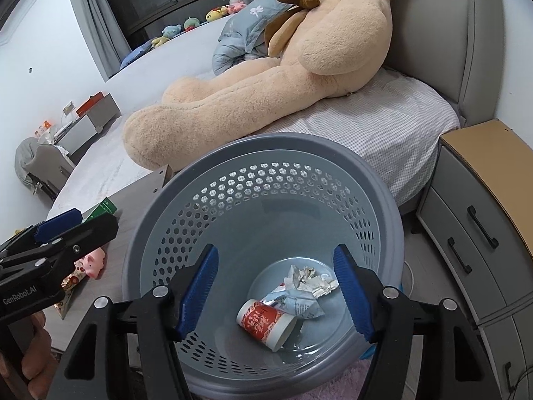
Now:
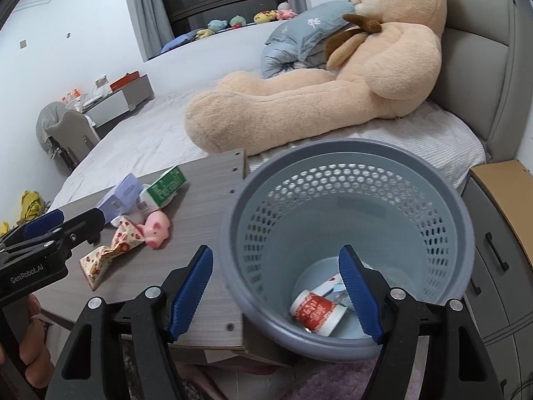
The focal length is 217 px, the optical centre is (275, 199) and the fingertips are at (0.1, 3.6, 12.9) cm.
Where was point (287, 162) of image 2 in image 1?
[193, 175]
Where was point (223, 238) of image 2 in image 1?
[126, 268]
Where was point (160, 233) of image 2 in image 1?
[94, 265]
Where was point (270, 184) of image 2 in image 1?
[178, 201]
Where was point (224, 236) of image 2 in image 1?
[125, 267]
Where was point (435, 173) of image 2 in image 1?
[354, 162]
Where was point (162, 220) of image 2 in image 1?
[96, 252]
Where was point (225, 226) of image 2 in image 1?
[127, 255]
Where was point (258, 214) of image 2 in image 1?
[170, 236]
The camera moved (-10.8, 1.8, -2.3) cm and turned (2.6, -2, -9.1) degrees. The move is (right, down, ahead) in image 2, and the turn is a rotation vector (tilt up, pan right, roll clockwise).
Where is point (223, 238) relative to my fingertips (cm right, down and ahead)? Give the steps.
Same point in image 1: (126, 268)
Lens distortion: too large to triangulate
Depth ≈ 20.0 cm
Right of the camera ≈ -5.0 cm
Down from the camera ≈ 3.8 cm
Offset = (right, down, depth) - fingertips = (-5.0, 3.8, 20.0) - (0.1, 3.6, 12.9) = (-5.1, 0.2, 7.1) cm
Is that point where the fingertips would close? no
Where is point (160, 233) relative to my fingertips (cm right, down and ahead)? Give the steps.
Same point in image 1: (94, 265)
Lens distortion: too large to triangulate
Depth ≈ 23.3 cm
Right of the camera ≈ -13.9 cm
Down from the camera ≈ 4.1 cm
Offset = (right, down, depth) - fingertips = (-13.9, 4.1, 23.3) - (0.1, 3.6, 12.9) = (-14.0, 0.5, 10.4) cm
Is that point where the fingertips would close? no
